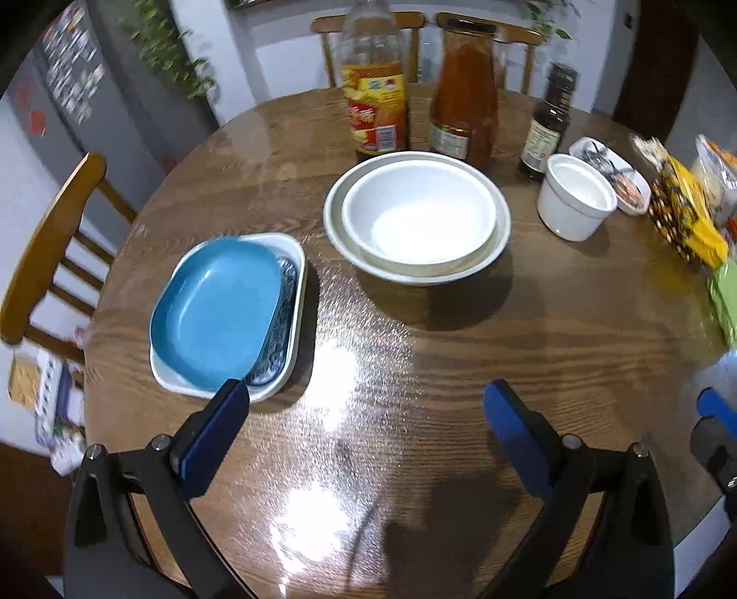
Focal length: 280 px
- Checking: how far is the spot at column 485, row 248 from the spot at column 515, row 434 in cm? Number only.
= 13.4
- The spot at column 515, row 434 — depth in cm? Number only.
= 8.0
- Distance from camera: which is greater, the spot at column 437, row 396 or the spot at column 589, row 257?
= spot at column 589, row 257
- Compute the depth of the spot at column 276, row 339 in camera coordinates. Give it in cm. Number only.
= 20.1
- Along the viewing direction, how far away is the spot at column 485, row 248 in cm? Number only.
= 18.1
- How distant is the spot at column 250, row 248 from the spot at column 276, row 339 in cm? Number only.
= 9.1
